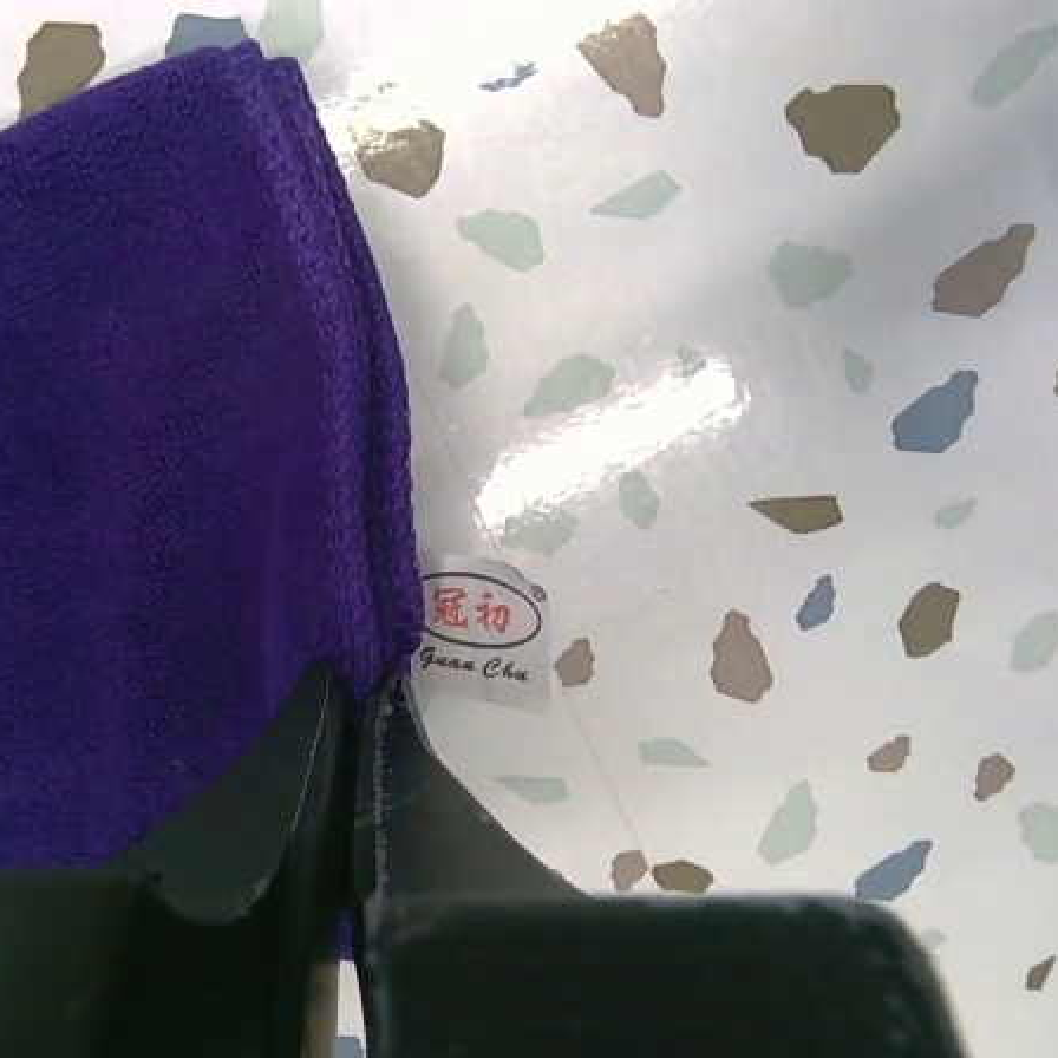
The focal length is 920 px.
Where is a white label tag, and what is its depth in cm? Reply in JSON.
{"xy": [482, 648], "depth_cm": 18.3}
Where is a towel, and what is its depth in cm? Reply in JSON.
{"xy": [22, 452], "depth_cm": 15.9}
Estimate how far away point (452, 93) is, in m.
0.153
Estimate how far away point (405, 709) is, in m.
0.123
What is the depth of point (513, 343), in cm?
16.6
